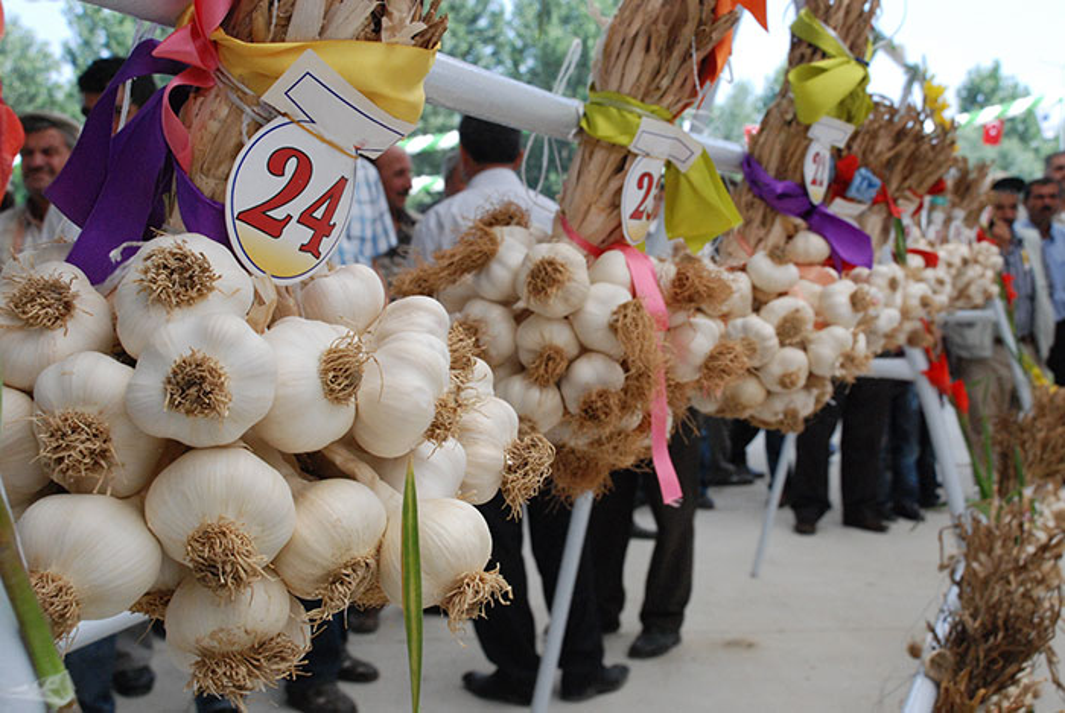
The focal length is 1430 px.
[request] which one is more distant the purple ribbon located at (128, 177) or the number 23 tag located at (639, 198)
[reply] Probably the number 23 tag.
[request] How far is the green ribbon located at (682, 189) from where the picture was taken in centimetres?
[reply] It's roughly 111.2 centimeters from the lens.
[request] Of the round number tag located at (288, 201) and the knotted ribbon located at (662, 326), which one is farther from the camera?
[reply] The knotted ribbon, it's more distant.
[request] which one is more distant the spot at pixel (134, 0) or the spot at pixel (618, 192)
[reply] My answer is the spot at pixel (618, 192).
[request] Am I right that the spot at pixel (855, 2) is closer to the camera than the spot at pixel (125, 196), or not? (yes/no)
[reply] no
